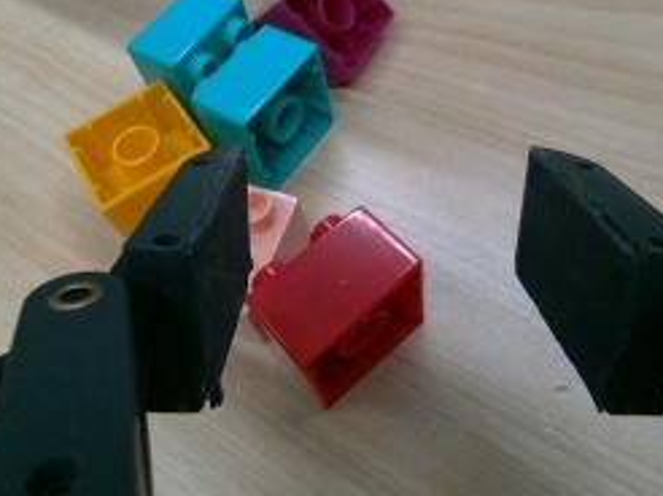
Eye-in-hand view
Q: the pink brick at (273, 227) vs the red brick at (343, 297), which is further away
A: pink brick
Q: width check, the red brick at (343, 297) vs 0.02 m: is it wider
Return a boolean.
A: true
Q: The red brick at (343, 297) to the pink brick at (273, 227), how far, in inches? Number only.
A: 1.2
